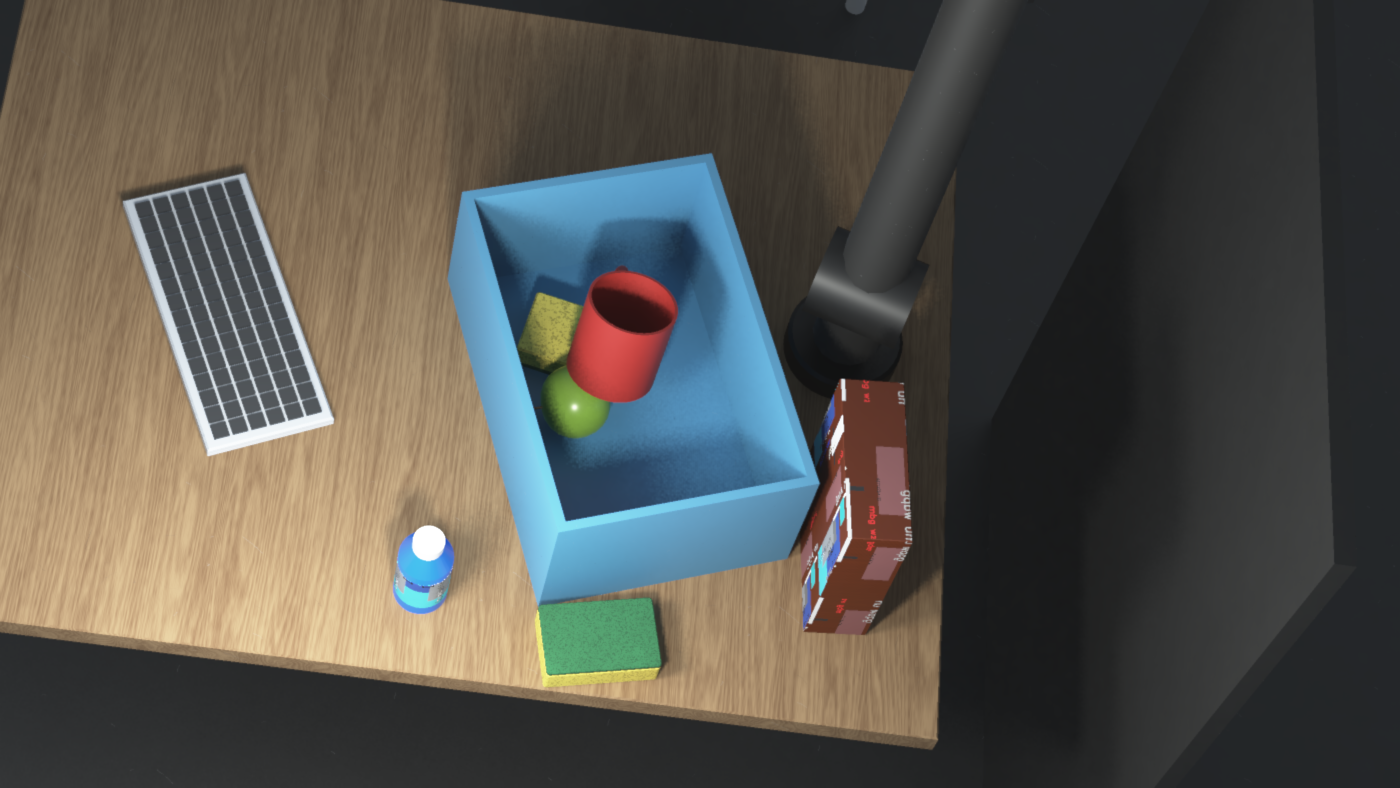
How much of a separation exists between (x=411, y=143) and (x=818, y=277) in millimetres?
490

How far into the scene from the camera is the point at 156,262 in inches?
120.79

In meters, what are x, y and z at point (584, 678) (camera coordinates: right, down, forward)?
(-0.112, 0.275, 2.926)

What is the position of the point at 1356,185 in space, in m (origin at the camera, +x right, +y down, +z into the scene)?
(0.943, -0.300, 4.341)

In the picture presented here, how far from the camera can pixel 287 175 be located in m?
3.16

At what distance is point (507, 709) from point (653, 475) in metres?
0.78

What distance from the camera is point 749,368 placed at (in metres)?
3.02

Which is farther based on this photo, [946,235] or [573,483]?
[946,235]

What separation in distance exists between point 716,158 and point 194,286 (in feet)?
1.91

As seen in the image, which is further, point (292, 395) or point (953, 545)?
point (953, 545)

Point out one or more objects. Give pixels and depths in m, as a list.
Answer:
- keyboard (227, 314): 3.056 m
- sponge (597, 642): 2.926 m

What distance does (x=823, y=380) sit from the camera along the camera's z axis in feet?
10.20

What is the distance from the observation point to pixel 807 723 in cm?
296.2

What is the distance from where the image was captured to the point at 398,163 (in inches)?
125.58

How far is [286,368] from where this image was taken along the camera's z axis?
303.7cm

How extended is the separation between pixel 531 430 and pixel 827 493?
0.29 metres

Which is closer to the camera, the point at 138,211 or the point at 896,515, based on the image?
the point at 896,515

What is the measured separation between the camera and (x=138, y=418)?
300.1 cm
